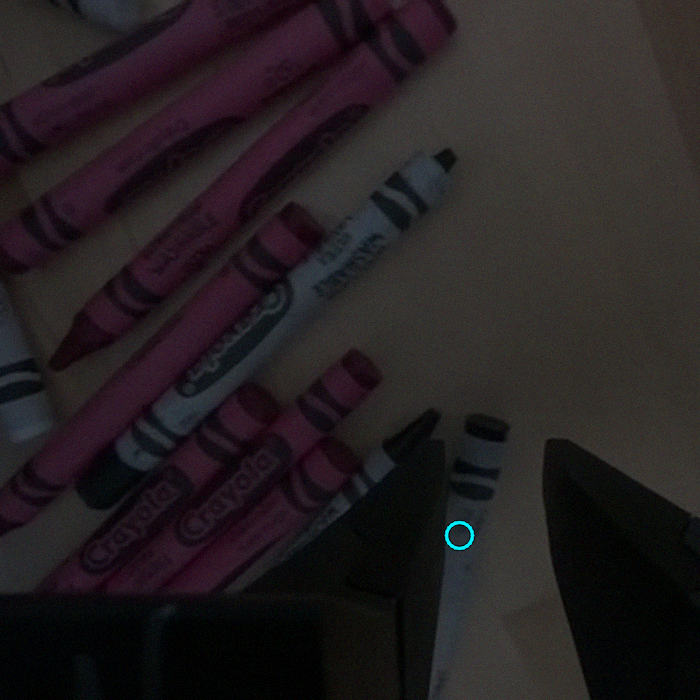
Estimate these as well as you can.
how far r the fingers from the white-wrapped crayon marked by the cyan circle 2.0 cm
